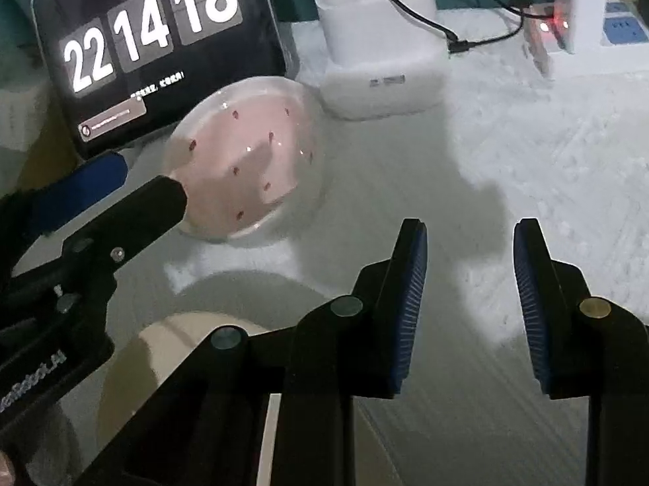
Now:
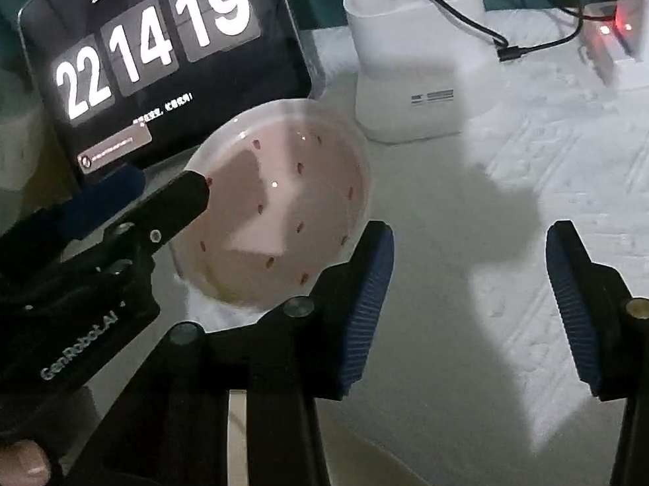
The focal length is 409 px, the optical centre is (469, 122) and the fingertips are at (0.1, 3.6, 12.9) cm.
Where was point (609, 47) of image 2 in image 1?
[545, 41]
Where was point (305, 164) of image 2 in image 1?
[275, 133]
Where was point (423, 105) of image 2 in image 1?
[380, 88]
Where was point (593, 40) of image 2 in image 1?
[534, 36]
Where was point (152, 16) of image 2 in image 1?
[152, 4]
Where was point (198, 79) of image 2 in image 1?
[190, 60]
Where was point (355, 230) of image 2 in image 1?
[312, 190]
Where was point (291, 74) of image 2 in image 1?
[269, 58]
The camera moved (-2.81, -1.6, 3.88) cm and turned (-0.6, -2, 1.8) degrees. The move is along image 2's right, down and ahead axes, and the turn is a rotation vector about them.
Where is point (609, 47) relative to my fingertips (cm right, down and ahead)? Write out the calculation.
Same point in image 1: (545, 41)
Lens distortion: too large to triangulate
Depth by eye: about 26.3 cm
Right of the camera: about 9.5 cm
Down from the camera: about -5.1 cm
From the fingertips = (right, down, depth) - fingertips = (9.5, -5.1, 26.3) - (0.1, 3.6, 12.9) = (9.4, -8.7, 13.4) cm
Between the fingers? no
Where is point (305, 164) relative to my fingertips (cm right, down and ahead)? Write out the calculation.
Same point in image 1: (275, 133)
Lens distortion: large, but it mostly cancels out here
With the camera's turn undone = (275, 133) rotated by (0.6, 2, -1.8) degrees = (293, 134)
Shift in y = 134 - 164 = -30 px
Pixels from centre = 134 - 122 = 12 px
Depth = (focal length * move down - pixels from centre * move ahead) / shift = (409 * (-1.6) - 12 * 3.88) / (-30) = (-654.4 - 46.56) / (-30) = -700.96 / (-30) = 23.4 cm
Right of the camera: about -10.0 cm
Down from the camera: about 2.6 cm
From the fingertips = (right, down, depth) - fingertips = (-10.0, 2.6, 23.4) - (0.1, 3.6, 12.9) = (-10.1, -1.0, 10.5) cm
Between the fingers? no
